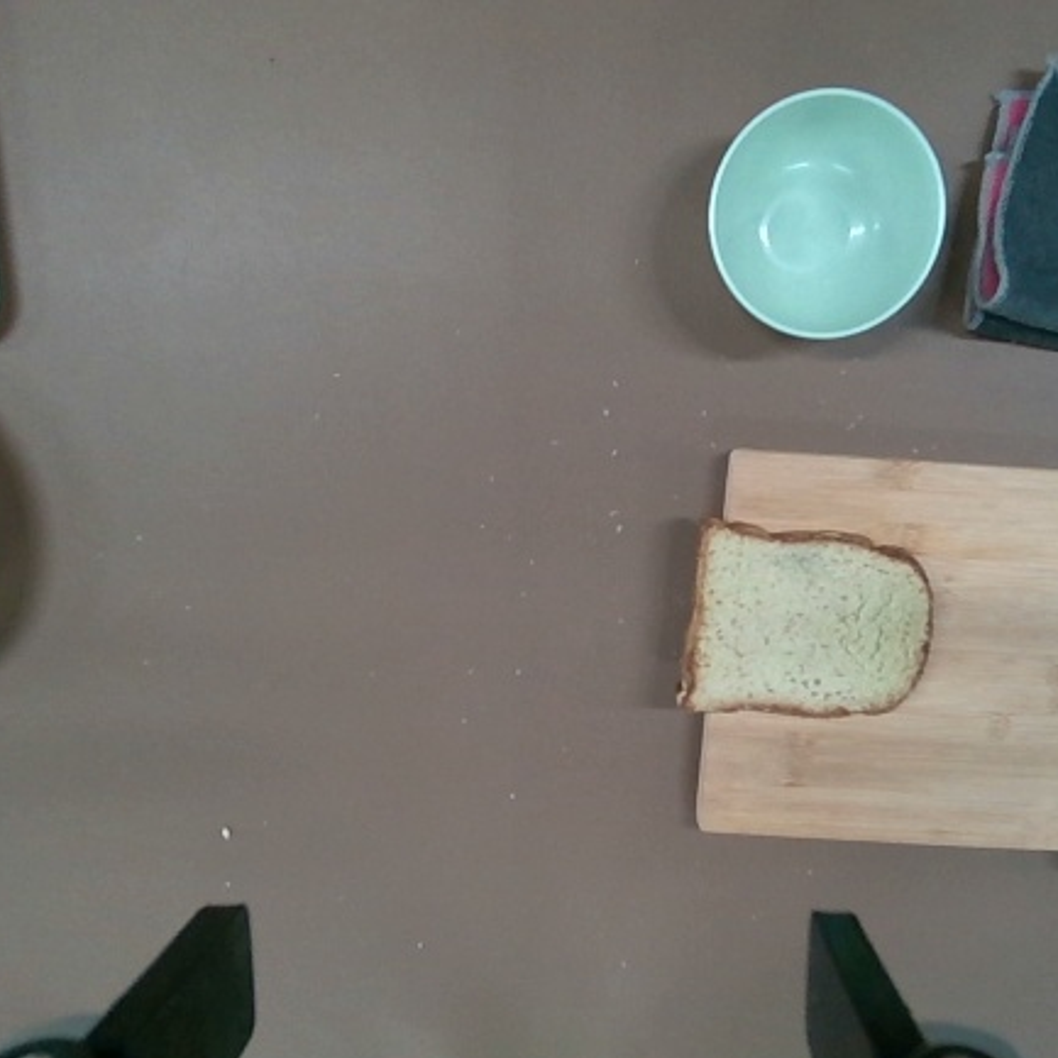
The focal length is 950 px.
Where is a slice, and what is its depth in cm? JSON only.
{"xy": [809, 624], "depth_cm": 55.2}
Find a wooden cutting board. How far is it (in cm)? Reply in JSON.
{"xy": [978, 763], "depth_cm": 58.4}
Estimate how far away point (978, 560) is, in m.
0.556
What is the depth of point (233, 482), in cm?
56.3
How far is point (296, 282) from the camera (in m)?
0.537
